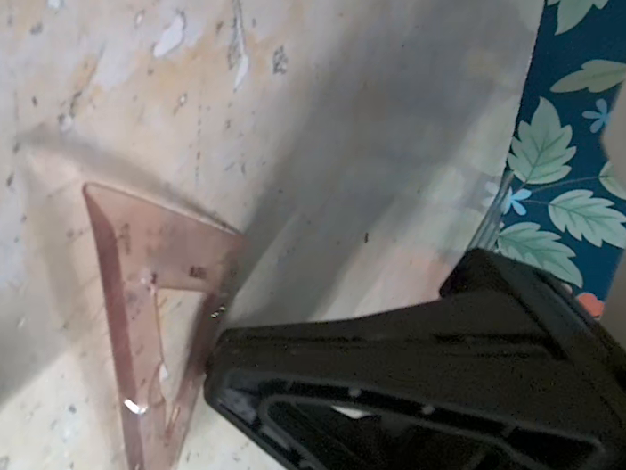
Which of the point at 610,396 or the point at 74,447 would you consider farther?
the point at 610,396

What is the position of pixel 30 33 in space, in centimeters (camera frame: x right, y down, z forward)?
(-4.0, -2.8, 8.0)

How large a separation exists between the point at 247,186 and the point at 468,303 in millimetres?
65

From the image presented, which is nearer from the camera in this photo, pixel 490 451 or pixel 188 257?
pixel 188 257

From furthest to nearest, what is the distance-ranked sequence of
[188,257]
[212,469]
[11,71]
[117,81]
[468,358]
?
[212,469] > [468,358] > [188,257] > [117,81] > [11,71]

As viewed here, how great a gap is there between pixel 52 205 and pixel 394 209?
0.238 metres

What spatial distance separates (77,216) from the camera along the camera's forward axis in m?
0.101

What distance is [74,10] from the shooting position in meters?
0.087

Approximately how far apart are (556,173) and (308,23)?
593 mm

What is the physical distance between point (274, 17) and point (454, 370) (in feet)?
0.289

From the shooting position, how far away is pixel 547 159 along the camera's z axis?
2.365 feet

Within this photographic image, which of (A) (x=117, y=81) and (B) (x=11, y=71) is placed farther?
(A) (x=117, y=81)

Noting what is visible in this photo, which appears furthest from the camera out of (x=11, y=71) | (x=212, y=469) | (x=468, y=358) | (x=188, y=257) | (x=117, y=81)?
(x=212, y=469)

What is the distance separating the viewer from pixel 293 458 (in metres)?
0.170

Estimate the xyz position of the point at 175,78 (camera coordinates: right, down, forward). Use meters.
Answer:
(-0.027, -0.029, 0.119)

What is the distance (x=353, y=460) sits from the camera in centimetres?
18.0

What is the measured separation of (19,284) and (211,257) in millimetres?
67

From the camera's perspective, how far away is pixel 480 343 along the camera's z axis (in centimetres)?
17.3

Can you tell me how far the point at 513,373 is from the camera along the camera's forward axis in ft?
0.538

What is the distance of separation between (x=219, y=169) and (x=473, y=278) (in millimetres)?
86

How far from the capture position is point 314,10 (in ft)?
0.568

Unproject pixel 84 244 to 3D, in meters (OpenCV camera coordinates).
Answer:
(-0.041, 0.002, 0.105)

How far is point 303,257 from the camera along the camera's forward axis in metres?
0.218
